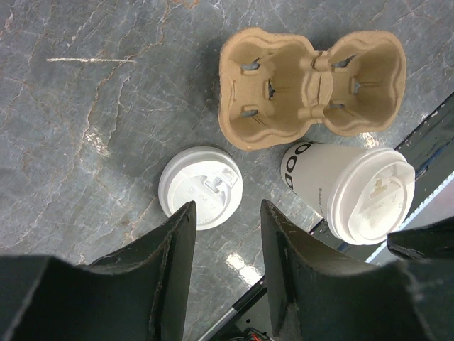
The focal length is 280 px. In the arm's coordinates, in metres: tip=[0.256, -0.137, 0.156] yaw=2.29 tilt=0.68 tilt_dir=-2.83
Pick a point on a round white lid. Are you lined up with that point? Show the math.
Round white lid: at (202, 174)
Spot straight below the gripper: (187, 156)
Gap right in the image ≈ 0.013 m
Gap up in the image ≈ -0.018 m
Image right, in the arm's axes = (cos(yaw), sin(yaw)) = (cos(2.29), sin(2.29)) = (-0.659, 0.752)
Image up, in the arm's axes = (-sin(yaw), cos(yaw)) = (-0.752, -0.659)
Move = gap right × image right + gap up × image up = 0.013 × (-0.659, 0.752) + (-0.018) × (-0.752, -0.659) = (0.005, 0.022) m
Goal = tip + move = (0.256, -0.137) + (0.005, 0.022) = (0.261, -0.115) m
Distance to move = √(0.005² + 0.022²) = 0.023 m
Lined up (within 0.02 m)? 0.023 ≥ 0.02, so no
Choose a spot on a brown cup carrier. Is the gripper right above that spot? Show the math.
Brown cup carrier: at (282, 87)
Spot straight below the gripper: (187, 156)
Gap right in the image ≈ 0.101 m
Gap up in the image ≈ 0.066 m
Image right, in the arm's axes = (cos(yaw), sin(yaw)) = (cos(2.29), sin(2.29)) = (-0.659, 0.752)
Image up, in the arm's axes = (-sin(yaw), cos(yaw)) = (-0.752, -0.659)
Move = gap right × image right + gap up × image up = 0.101 × (-0.659, 0.752) + 0.066 × (-0.752, -0.659) = (-0.116, 0.032) m
Goal = tip + move = (0.256, -0.137) + (-0.116, 0.032) = (0.140, -0.105) m
Distance to move = √((-0.116)² + 0.032²) = 0.120 m
Lined up (within 0.02 m)? 0.120 ≥ 0.02, so no
